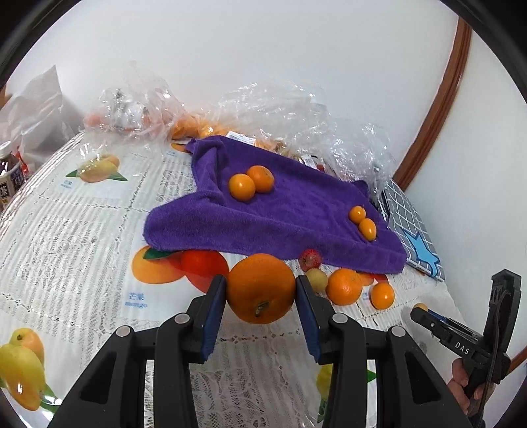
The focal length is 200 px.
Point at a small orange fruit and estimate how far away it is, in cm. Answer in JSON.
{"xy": [242, 188], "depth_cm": 23.6}
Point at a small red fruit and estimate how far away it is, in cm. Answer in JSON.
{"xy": [310, 259], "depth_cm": 20.0}
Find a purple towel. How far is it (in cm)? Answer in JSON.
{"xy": [308, 205], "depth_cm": 31.9}
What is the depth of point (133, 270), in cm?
13.2
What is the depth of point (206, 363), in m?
0.11
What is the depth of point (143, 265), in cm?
13.9
